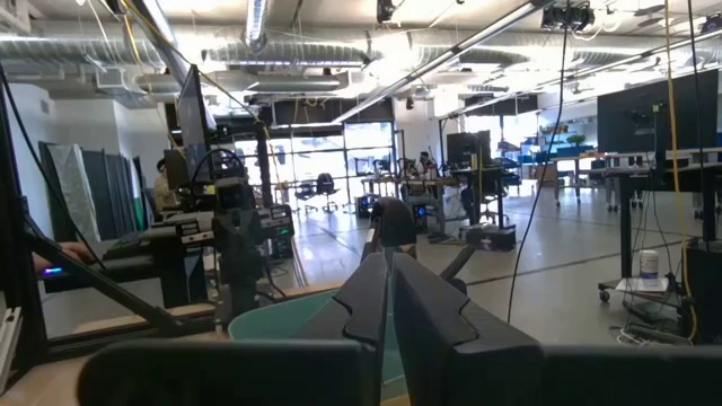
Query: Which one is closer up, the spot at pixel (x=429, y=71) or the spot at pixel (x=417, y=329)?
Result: spot at pixel (x=417, y=329)
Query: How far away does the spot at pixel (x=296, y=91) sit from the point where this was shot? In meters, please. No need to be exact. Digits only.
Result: 5.1
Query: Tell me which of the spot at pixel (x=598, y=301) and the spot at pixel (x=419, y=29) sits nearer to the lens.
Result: spot at pixel (x=598, y=301)
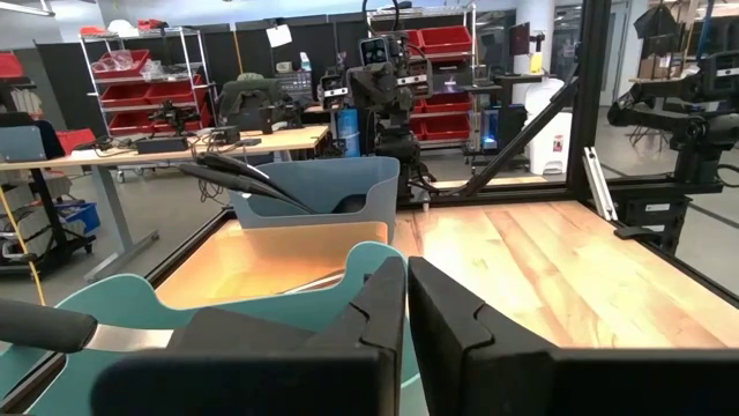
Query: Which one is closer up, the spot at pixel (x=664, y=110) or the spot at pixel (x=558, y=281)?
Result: spot at pixel (x=558, y=281)
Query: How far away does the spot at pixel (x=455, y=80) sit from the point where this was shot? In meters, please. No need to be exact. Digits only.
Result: 3.8
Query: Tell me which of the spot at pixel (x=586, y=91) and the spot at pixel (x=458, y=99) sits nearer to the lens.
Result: spot at pixel (x=586, y=91)
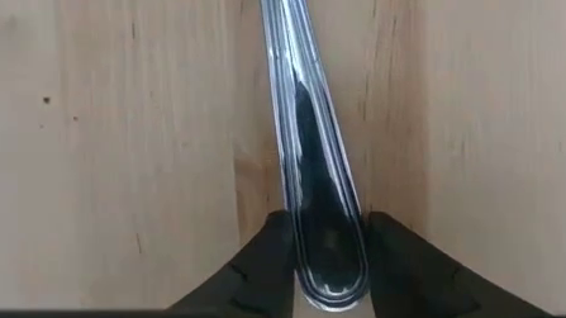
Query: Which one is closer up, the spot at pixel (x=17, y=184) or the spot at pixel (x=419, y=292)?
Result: spot at pixel (x=419, y=292)
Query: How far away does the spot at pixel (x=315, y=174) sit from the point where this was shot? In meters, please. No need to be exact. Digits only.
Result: 0.1
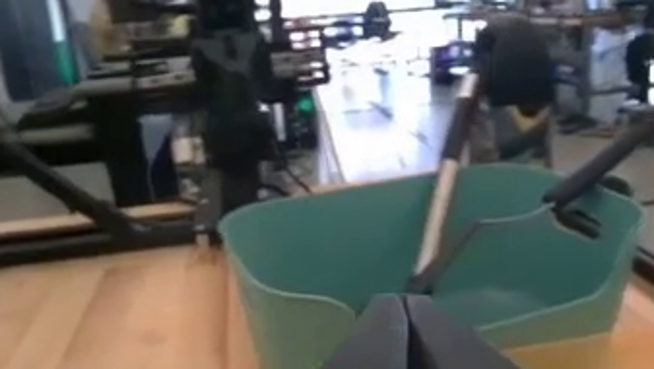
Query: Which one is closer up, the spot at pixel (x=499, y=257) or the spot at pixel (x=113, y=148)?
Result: spot at pixel (x=499, y=257)
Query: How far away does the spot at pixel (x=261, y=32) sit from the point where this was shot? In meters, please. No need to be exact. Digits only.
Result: 0.6
